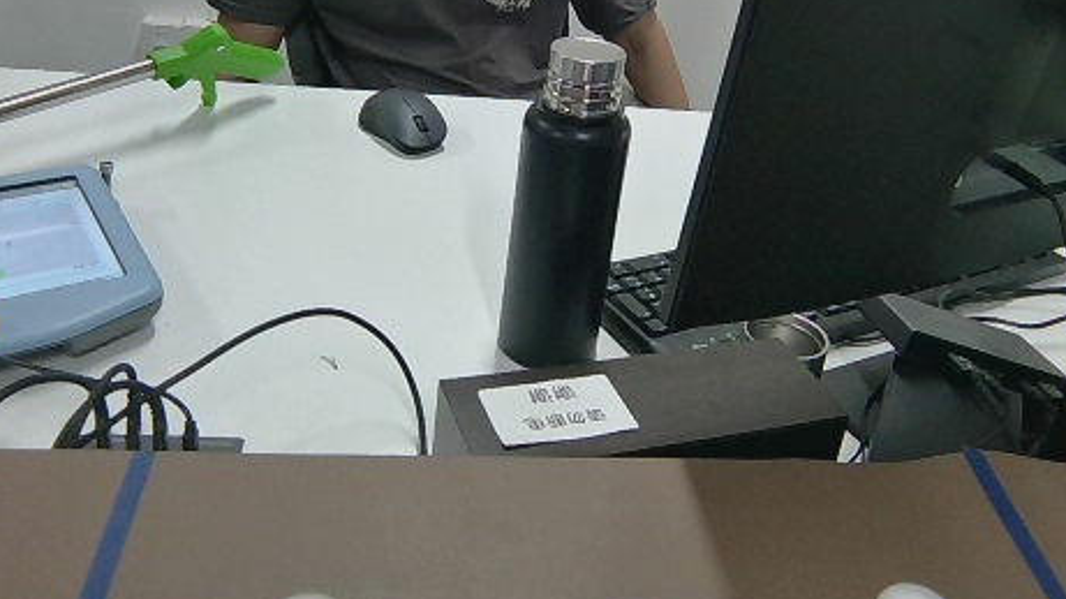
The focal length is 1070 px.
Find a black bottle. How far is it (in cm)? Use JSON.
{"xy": [574, 128], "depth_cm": 66.8}
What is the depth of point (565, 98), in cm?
66.9
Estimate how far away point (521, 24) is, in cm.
141.1
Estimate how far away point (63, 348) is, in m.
0.674
